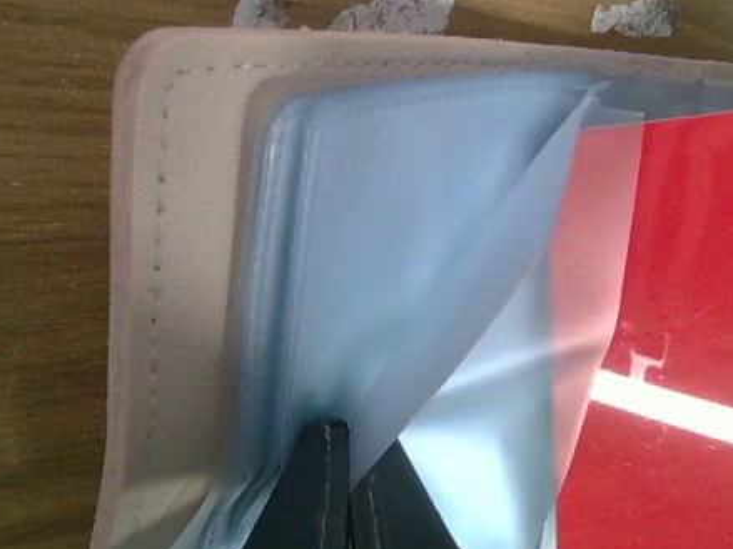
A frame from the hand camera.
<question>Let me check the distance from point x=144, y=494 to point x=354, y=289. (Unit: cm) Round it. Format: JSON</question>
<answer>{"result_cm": 4}</answer>
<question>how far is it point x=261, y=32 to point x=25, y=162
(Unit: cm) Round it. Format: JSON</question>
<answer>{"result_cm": 3}</answer>
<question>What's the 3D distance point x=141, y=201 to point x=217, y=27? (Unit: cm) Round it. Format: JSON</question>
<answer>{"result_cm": 2}</answer>
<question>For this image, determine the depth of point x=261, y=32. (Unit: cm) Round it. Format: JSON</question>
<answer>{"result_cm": 7}</answer>
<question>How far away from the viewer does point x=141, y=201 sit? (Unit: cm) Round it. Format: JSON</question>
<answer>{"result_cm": 7}</answer>
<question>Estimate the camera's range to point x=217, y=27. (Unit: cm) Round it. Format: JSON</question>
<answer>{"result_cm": 7}</answer>
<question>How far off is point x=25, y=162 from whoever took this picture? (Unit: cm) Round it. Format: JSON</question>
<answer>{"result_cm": 7}</answer>
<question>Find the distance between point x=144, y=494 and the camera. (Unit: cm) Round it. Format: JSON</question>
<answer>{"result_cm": 8}</answer>
